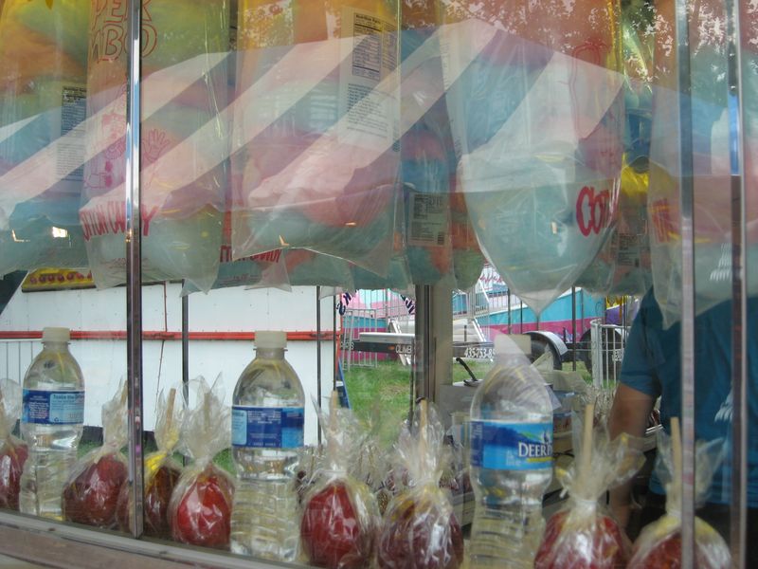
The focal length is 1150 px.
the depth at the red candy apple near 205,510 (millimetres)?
About 1042 mm

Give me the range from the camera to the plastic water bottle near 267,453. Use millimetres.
About 1023 mm

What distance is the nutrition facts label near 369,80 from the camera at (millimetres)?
About 1006 mm

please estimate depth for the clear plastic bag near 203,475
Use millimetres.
About 1061 mm

